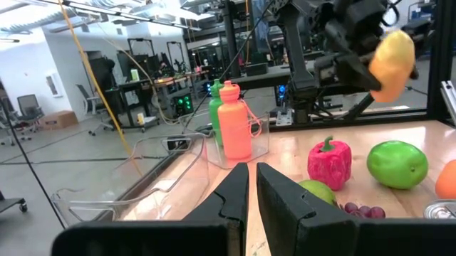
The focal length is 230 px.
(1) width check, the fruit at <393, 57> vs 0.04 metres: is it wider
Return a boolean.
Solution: true
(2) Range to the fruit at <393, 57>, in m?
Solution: 0.323 metres
